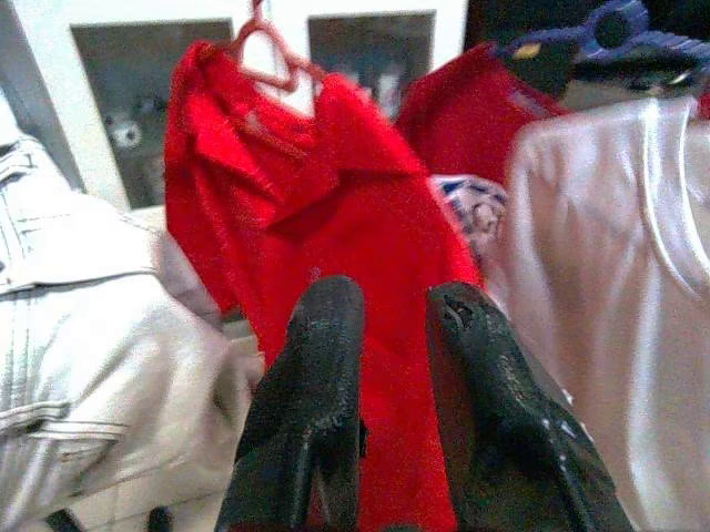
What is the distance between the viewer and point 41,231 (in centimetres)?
23.7

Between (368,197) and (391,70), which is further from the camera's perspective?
(391,70)

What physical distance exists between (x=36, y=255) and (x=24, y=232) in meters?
0.014

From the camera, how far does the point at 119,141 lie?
844 mm

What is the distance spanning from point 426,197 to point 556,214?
125 millimetres

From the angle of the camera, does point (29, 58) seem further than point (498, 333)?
Yes

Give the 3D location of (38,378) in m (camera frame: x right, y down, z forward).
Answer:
(-0.170, 0.059, 0.236)

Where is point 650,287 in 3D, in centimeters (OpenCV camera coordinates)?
(17.5, 1.2, 27.2)

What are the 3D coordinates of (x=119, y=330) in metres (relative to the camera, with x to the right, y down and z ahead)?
(-0.139, 0.037, 0.257)

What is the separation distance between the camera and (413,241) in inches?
10.71

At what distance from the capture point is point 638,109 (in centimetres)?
27.2

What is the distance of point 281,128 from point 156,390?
208 mm

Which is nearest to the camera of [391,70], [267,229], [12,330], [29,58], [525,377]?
[525,377]

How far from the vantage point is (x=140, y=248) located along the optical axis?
0.280m

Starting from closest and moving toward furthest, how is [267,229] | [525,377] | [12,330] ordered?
[525,377], [12,330], [267,229]

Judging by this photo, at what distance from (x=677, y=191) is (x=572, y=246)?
0.075 m

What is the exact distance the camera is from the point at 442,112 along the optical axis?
44.3cm

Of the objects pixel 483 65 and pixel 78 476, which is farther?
pixel 483 65

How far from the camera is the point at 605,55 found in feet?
1.270

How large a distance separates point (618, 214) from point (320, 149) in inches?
7.65

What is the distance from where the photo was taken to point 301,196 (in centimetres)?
32.3

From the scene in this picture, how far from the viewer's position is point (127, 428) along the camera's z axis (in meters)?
0.293

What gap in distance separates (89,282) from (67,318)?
2.2 cm
